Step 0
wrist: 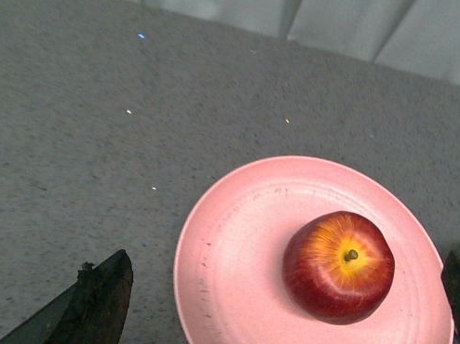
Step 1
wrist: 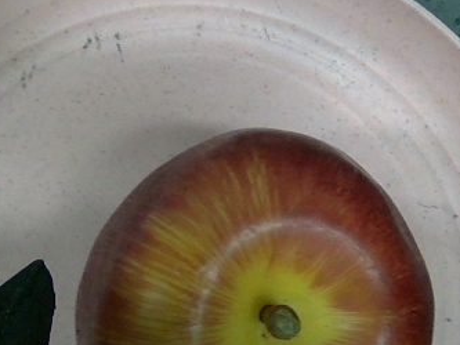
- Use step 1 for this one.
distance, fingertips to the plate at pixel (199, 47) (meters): 0.100
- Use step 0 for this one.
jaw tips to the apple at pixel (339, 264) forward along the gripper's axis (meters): 0.112
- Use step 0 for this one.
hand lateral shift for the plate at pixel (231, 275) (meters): 0.023 left
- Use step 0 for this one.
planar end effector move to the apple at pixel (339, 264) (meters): 0.051 right / 0.097 down
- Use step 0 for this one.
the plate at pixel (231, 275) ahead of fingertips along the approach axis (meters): 0.150
